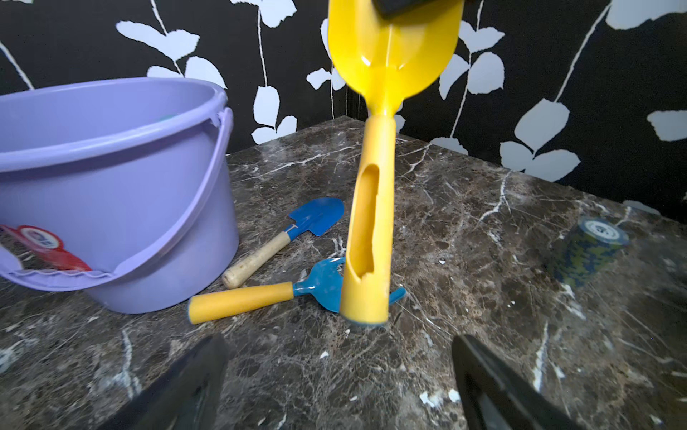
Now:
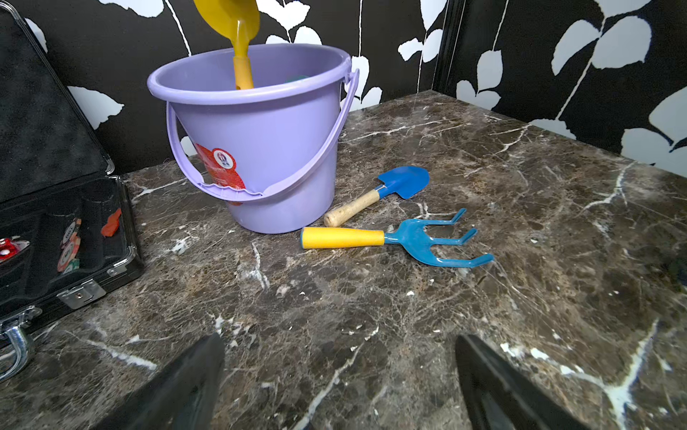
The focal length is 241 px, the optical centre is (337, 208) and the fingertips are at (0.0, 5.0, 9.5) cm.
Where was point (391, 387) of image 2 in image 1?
out of view
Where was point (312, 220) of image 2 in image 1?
[210, 281]
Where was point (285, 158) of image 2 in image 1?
[143, 221]
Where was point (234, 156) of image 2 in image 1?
[56, 232]
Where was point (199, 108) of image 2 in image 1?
out of view
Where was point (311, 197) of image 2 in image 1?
[203, 255]
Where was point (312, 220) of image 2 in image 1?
[210, 282]
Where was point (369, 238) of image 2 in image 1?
[274, 294]
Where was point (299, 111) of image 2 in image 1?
[155, 160]
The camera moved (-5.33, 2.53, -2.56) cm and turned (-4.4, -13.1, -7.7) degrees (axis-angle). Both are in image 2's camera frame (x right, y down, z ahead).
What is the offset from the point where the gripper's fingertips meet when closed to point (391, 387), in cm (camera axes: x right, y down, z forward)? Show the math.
Same point in image 1: out of view, so can't triangulate
Depth ≈ 19.6 cm
Right of the camera ≈ 4.4 cm
Down from the camera ≈ 13.6 cm
Offset = (right, down, depth) − fingertips = (4.4, 13.6, 19.6) − (0.0, 5.0, 9.5) = (4.4, 8.6, 10.1) cm
Between the fingers? no
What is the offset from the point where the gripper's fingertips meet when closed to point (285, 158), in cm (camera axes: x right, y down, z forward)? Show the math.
Same point in image 1: (143, 221)
Lens distortion: small
Without the rotation = (143, 221) rotated by (4.4, 13.1, 7.7) degrees = (222, 183)
Parallax in x = 222 − 285 = -63 px
Pixels from centre = 222 − 337 = -115 px
Depth = (focal length × move right − pixels from centre × move ahead) / parallax = (241 × (-5.33) − (-115) × (-2.56)) / (-63) = (-1284.53 − 294.4) / (-63) = -1578.93 / (-63) = 25.1 cm
Right of the camera ≈ -5.4 cm
Down from the camera ≈ -4.8 cm
Offset = (right, down, depth) − fingertips = (-5.4, -4.8, 25.1) − (0.0, 5.0, 9.5) = (-5.4, -9.8, 15.6) cm
Between the fingers? no
